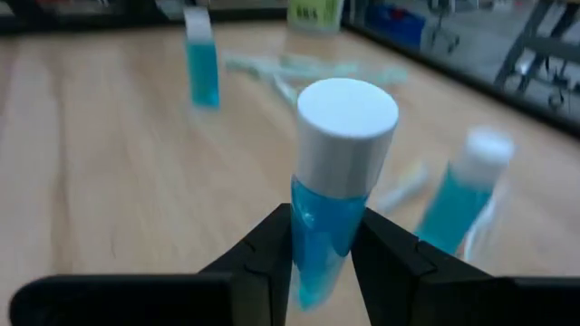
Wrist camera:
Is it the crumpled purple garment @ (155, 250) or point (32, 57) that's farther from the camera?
No crumpled purple garment visible
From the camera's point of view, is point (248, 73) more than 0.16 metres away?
Yep
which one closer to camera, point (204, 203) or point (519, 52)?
Point (204, 203)
